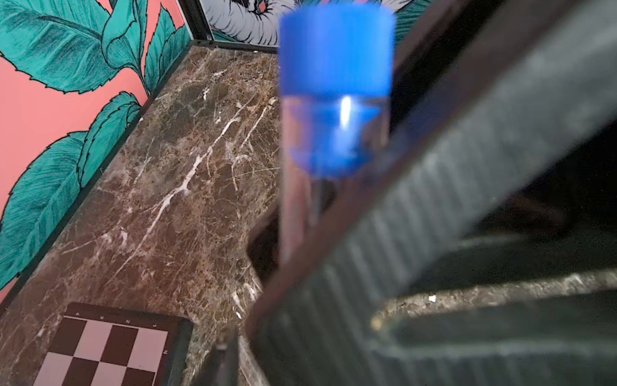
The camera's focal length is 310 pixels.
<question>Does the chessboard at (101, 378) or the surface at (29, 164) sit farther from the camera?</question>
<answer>surface at (29, 164)</answer>
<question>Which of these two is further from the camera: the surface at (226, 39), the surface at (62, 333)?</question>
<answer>surface at (226, 39)</answer>
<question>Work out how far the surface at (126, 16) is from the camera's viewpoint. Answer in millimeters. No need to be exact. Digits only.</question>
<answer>476</answer>
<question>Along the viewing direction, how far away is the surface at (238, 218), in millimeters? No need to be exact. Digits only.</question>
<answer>396</answer>
